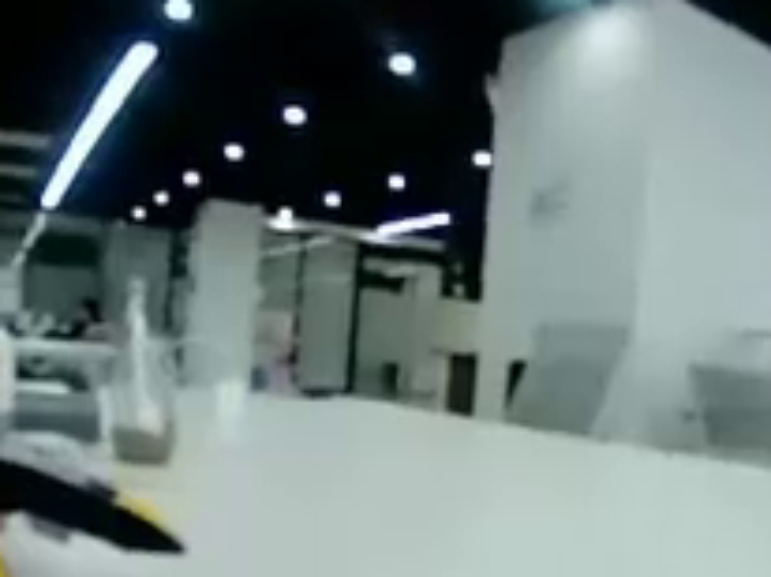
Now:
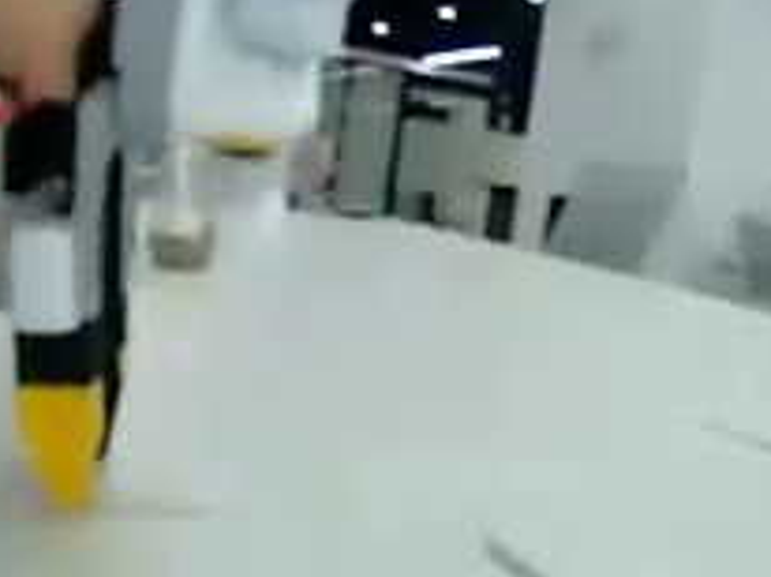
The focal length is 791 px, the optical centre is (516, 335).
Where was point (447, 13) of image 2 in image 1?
[396, 182]
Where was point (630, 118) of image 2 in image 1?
[579, 276]
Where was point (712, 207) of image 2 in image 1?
[664, 359]
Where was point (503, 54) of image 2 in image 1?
[453, 220]
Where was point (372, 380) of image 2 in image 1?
[329, 569]
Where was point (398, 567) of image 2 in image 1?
out of view
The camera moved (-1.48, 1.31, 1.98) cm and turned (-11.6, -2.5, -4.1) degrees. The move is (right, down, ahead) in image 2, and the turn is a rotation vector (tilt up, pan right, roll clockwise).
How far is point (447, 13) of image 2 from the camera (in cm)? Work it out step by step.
Same point in image 1: (396, 182)
Lens distortion: too large to triangulate
Estimated depth ≈ 516.9 cm
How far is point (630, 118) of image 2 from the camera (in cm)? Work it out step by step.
Same point in image 1: (579, 276)
Lens distortion: too large to triangulate
Estimated depth ≈ 305.4 cm
